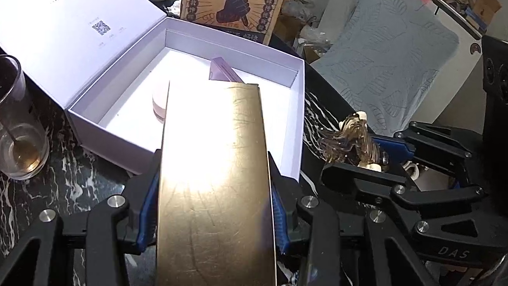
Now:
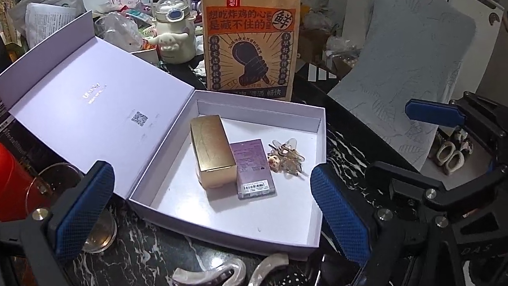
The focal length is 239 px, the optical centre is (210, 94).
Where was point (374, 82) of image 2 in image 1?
[346, 71]
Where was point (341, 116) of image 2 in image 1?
[315, 80]
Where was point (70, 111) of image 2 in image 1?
[29, 7]
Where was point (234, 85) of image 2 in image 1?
[210, 19]
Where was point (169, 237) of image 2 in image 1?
[108, 170]
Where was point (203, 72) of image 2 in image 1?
[177, 10]
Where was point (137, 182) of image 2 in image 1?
[84, 91]
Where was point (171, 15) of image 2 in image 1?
out of view
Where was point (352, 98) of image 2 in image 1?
hidden
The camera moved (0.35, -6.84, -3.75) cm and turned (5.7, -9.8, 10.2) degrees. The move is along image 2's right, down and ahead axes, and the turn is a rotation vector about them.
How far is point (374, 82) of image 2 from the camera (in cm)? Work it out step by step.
Match in image 1: (346, 71)
Lens distortion: too large to triangulate
Estimated depth ≈ 71.9 cm
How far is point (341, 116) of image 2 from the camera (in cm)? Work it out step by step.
Match in image 1: (315, 80)
Lens distortion: too large to triangulate
Estimated depth ≈ 40.0 cm
